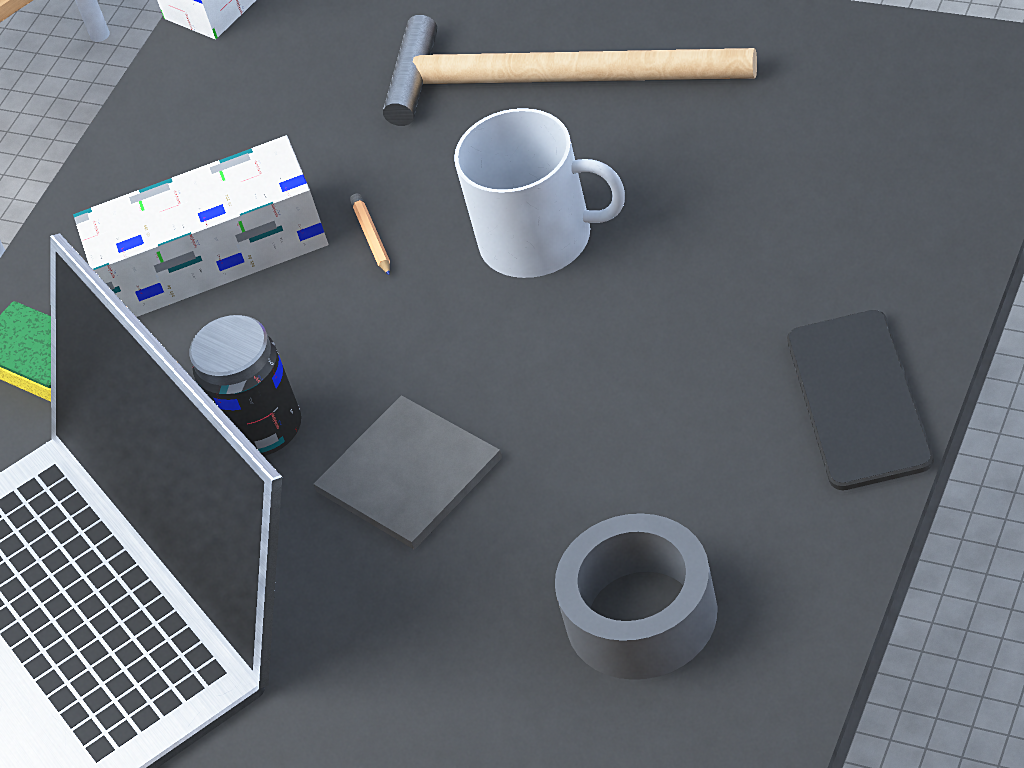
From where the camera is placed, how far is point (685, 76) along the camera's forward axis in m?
2.155

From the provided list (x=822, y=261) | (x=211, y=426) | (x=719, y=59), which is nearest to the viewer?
(x=211, y=426)

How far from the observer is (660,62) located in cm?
215.3

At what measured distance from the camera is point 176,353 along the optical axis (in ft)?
6.794

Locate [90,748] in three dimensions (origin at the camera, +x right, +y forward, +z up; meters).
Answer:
(-0.297, 1.819, -0.257)

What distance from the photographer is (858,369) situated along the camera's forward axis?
6.299ft

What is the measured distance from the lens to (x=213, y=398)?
1.930m

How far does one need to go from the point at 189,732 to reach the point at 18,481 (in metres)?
0.294

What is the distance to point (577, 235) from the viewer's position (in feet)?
6.713

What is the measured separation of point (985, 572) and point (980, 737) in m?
0.207

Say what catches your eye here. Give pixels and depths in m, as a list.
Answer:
- pencil (370, 232): 2.106 m
- box (203, 228): 2.062 m

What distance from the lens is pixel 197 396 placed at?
1.771 metres

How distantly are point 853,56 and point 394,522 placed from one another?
58.2cm

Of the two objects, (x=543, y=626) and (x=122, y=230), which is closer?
(x=543, y=626)

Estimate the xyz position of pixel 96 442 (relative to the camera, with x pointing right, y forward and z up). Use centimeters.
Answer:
(-31.3, 194.4, -4.4)

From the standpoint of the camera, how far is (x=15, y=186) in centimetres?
343.9

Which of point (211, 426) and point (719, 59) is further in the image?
point (719, 59)

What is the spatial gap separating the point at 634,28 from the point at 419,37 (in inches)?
7.31
